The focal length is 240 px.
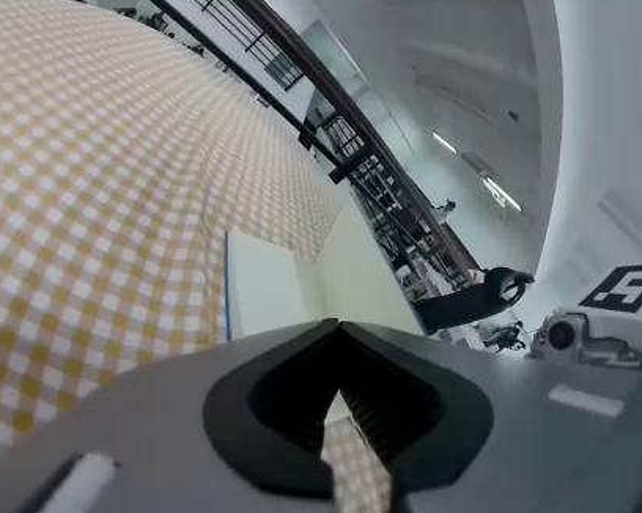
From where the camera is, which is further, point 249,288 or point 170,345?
point 249,288

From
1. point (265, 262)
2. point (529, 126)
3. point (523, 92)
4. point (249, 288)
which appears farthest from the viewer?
point (529, 126)

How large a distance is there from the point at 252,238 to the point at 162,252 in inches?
4.97

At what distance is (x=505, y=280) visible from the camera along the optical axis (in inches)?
29.91

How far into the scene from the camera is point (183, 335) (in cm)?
17.7

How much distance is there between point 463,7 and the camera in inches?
83.00

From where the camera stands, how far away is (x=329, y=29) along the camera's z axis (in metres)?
4.46

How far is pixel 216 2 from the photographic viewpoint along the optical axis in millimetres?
3441

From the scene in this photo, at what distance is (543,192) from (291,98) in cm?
585.6

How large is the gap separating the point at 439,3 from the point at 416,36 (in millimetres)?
1679

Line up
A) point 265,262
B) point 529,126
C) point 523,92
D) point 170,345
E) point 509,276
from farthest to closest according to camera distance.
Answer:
1. point 529,126
2. point 523,92
3. point 509,276
4. point 265,262
5. point 170,345

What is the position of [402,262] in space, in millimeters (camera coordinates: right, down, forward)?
(477, 42, 1365)

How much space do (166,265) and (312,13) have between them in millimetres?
7380

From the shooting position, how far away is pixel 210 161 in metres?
0.31

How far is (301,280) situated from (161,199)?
20.8cm

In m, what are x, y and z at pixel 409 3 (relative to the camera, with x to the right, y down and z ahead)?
(1.866, -5.247, 3.013)

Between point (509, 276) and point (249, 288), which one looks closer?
point (249, 288)

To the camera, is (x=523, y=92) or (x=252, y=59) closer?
(x=523, y=92)

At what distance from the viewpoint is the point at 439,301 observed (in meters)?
1.07

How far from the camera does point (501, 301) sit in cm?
77.3

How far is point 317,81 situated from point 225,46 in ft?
21.05

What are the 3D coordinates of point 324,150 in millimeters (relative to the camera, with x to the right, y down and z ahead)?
(15, -486, 1009)

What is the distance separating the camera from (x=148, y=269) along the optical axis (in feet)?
0.58
